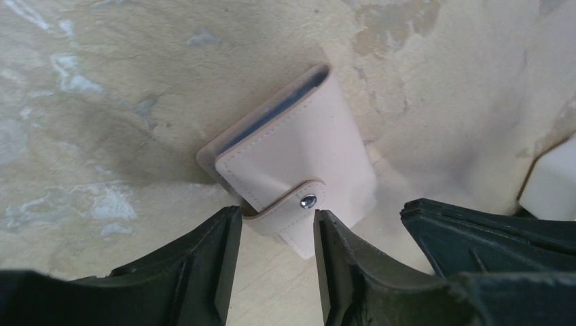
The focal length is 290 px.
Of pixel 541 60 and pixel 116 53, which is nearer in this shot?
pixel 116 53

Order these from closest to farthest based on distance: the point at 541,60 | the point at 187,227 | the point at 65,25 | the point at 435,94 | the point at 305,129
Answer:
the point at 65,25 < the point at 305,129 < the point at 187,227 < the point at 435,94 < the point at 541,60

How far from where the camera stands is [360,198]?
0.20 meters

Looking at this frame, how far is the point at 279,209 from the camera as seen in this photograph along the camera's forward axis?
159 millimetres

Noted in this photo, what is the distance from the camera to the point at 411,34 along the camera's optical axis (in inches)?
6.48

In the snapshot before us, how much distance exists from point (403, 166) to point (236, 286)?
0.15 metres

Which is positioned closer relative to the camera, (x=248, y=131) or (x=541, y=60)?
(x=248, y=131)

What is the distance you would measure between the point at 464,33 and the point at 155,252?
20.8cm

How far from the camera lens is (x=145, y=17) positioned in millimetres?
106

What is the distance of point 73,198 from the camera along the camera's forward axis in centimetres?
12.9

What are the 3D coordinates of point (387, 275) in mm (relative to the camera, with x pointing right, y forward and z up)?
(22, 67, -25)

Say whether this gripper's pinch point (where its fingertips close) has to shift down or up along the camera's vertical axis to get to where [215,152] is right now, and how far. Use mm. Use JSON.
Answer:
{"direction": "up", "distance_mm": 30}

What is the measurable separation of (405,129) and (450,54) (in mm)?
54

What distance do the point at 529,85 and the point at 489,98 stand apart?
5.0cm

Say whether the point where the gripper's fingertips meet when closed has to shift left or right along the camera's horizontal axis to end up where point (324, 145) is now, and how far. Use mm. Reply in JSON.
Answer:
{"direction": "right", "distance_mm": 24}

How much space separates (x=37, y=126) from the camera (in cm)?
10.9

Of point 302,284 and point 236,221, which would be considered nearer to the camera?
point 236,221

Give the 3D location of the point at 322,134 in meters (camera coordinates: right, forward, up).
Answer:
(0.016, 0.147, 0.015)

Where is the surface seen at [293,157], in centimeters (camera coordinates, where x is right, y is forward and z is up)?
(0.1, 14.6, 0.3)

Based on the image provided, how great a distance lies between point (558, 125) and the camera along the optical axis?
0.32 metres

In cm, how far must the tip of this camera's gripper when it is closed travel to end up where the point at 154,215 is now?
6.5

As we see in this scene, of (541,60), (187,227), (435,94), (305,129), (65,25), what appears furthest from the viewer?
(541,60)

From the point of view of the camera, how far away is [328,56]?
0.15 meters

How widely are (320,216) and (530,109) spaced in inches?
10.39

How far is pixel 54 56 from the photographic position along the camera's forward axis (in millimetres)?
101

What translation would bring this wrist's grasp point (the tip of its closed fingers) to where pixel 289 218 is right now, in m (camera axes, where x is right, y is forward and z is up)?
(0.006, 0.019, -0.006)

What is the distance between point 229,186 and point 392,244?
0.656 feet
